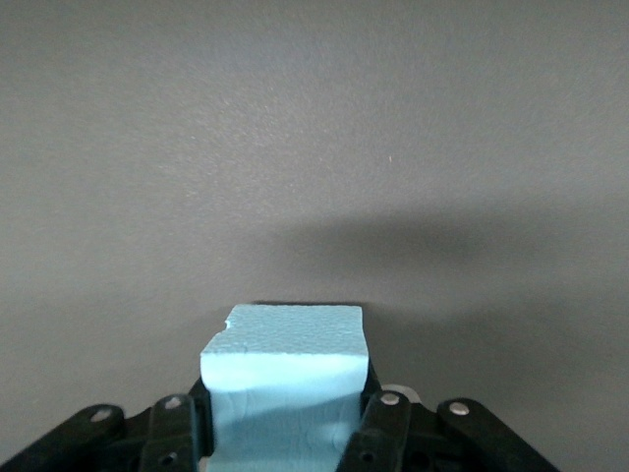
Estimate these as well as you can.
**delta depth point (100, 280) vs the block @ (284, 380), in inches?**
The gap is 2.7 inches.

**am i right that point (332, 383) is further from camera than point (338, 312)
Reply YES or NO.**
NO

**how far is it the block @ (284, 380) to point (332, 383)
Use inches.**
That's roughly 0.6 inches.

